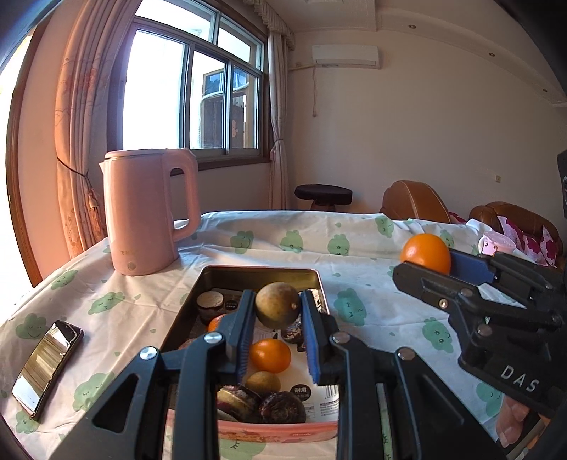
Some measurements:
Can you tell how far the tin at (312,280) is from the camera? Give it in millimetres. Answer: Approx. 277 mm
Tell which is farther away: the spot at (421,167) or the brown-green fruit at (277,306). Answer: The spot at (421,167)
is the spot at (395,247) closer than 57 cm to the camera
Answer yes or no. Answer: Yes
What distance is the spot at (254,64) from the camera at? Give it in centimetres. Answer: Approx. 182.1 cm
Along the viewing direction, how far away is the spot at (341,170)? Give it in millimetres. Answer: Approx. 2365 mm
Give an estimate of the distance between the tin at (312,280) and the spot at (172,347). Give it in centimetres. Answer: Approx. 18.7 cm
